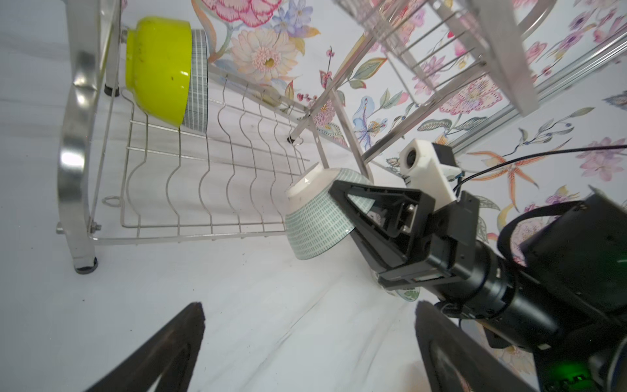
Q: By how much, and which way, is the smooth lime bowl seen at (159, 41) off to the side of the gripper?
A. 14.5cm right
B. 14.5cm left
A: B. 14.5cm left
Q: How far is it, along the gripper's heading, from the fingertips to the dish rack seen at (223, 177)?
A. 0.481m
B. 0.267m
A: B. 0.267m
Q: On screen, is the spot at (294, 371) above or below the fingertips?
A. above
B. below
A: B. below
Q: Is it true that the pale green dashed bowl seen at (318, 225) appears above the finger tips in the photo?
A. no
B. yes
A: B. yes
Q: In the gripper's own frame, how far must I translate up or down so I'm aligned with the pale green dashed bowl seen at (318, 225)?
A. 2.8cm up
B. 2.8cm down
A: B. 2.8cm down
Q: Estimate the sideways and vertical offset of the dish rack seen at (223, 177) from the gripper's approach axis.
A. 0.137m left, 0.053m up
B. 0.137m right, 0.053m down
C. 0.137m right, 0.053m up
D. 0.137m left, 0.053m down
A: D. 0.137m left, 0.053m down
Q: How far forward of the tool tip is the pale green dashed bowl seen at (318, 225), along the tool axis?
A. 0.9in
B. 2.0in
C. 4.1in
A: C. 4.1in
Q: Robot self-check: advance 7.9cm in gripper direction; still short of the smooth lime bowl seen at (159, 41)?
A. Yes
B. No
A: A. Yes
